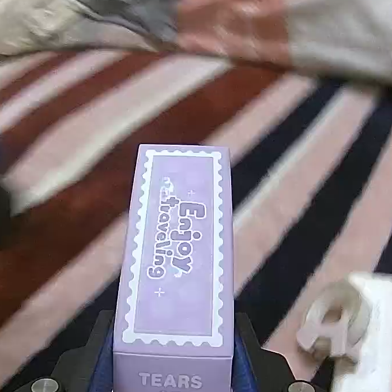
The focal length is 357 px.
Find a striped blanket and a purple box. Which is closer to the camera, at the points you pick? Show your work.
Striped blanket: pixel (371, 197), depth ~ 23.9 cm
Purple box: pixel (177, 266), depth ~ 11.4 cm
Depths: 11.4 < 23.9
Closer to the camera: purple box
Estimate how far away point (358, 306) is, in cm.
16.0
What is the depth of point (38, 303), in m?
0.224
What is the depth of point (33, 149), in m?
0.337
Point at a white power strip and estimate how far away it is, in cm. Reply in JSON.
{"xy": [371, 341], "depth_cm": 16.1}
